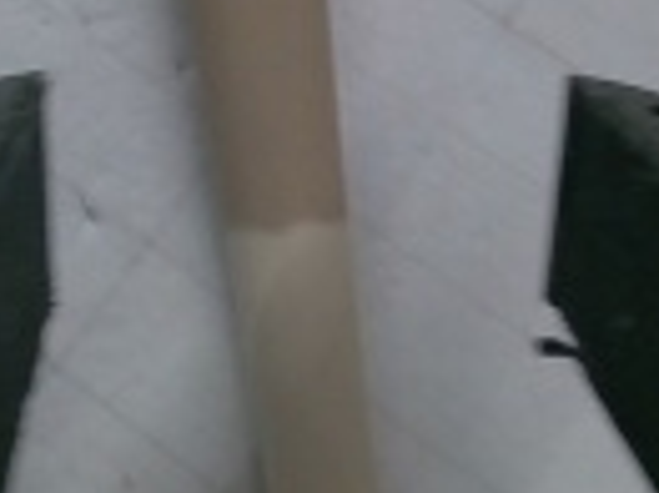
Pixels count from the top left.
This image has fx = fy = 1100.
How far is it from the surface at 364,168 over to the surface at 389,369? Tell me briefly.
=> 27 mm or so.
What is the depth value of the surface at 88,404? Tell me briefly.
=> About 136 mm.
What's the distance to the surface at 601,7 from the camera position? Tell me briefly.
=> That's 167 mm.
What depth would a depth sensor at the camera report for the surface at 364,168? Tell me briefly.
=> It's about 152 mm away.
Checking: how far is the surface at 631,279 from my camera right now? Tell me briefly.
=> That's 90 mm.
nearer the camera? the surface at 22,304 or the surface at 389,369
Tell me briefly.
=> The surface at 22,304 is nearer the lens.
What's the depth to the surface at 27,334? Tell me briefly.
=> Close to 90 mm.
